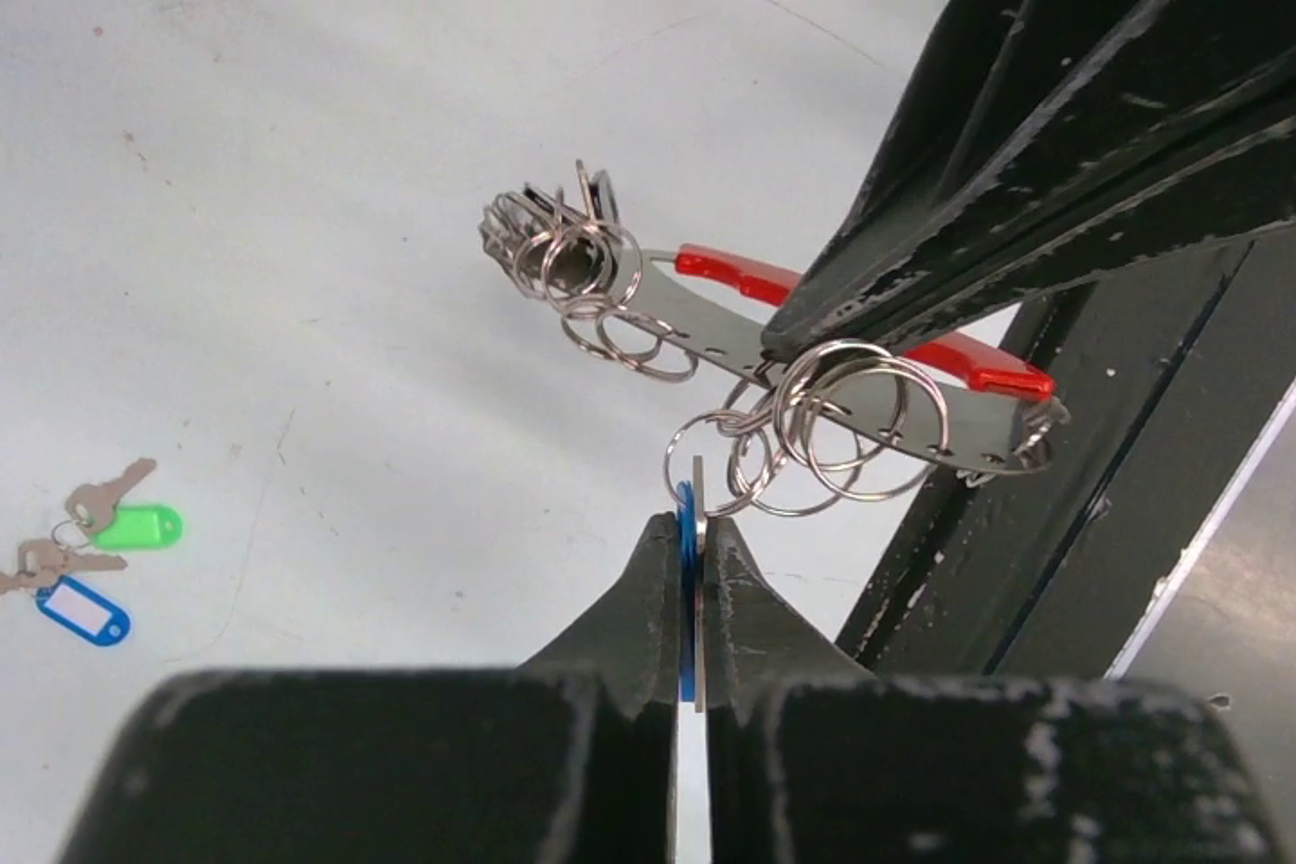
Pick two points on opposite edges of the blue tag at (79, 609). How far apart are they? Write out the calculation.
Physical size ≈ 4.6 cm
Edges: (48, 588), (123, 638)
Size in pixels = √((123 - 48)² + (638 - 588)²) = 90 px
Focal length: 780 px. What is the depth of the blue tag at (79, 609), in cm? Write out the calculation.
Depth = focal length × physical size / size in pixels = 780 × 4.6 / 90 = 39.9 cm
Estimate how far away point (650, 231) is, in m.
0.382
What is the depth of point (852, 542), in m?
0.415
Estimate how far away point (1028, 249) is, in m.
0.113
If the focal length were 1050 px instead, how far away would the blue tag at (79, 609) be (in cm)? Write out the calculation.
Depth = focal length × physical size / size in pixels = 1050 × 4.6 / 90 = 53.7 cm
